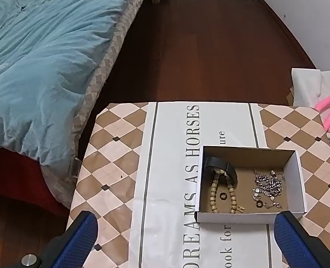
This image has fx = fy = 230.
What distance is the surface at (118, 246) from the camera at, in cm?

35.6 cm.

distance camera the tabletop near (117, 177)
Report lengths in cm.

It's roughly 43.8 cm from the lens.

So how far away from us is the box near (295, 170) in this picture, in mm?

The camera is 345 mm from the box near (295, 170).

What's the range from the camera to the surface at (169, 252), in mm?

Roughly 340 mm from the viewpoint.

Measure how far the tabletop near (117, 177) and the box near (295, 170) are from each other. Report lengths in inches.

roughly 13.3 in

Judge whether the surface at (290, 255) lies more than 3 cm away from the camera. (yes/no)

yes

